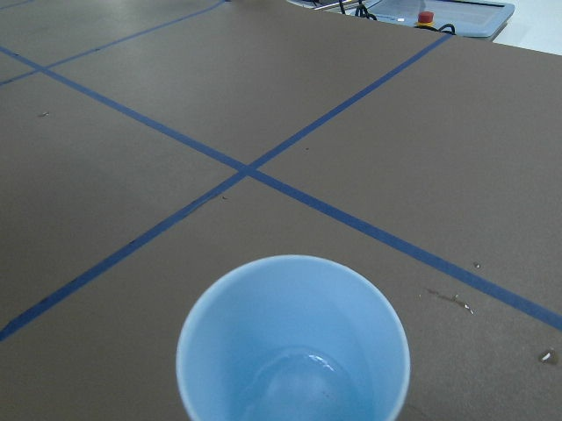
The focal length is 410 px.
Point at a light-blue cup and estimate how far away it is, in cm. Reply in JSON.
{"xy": [291, 339], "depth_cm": 19.8}
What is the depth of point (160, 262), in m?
0.276
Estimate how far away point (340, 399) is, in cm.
19.1
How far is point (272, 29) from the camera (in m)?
0.622
